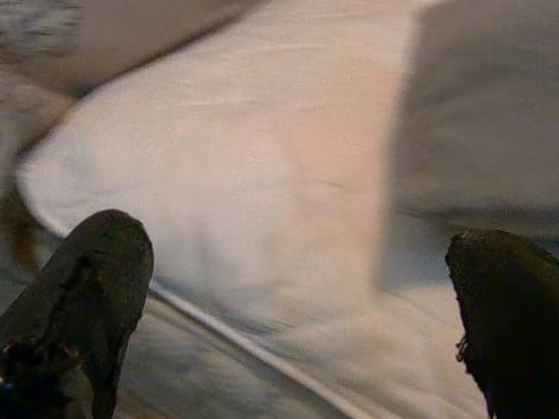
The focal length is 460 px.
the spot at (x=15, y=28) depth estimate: 370 millimetres.
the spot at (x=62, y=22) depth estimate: 397 millimetres.
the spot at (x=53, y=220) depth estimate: 351 millimetres.
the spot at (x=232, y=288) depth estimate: 300 millimetres.
